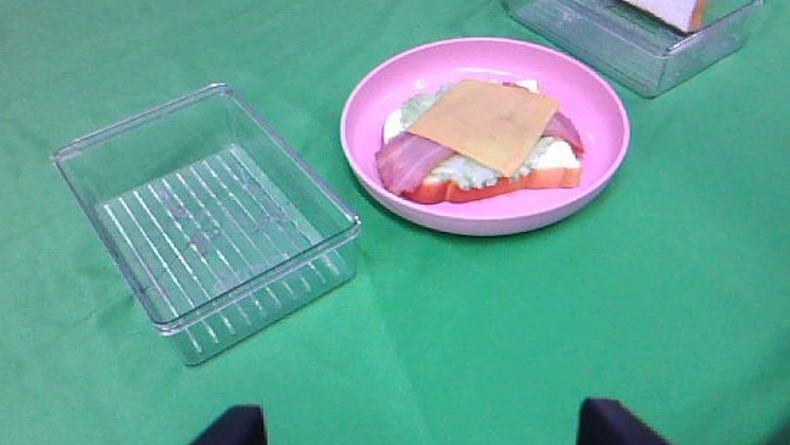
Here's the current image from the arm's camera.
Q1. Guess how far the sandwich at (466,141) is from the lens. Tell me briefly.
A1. It's 50.4 cm away.

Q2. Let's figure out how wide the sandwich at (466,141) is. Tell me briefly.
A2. Approximately 14.5 cm.

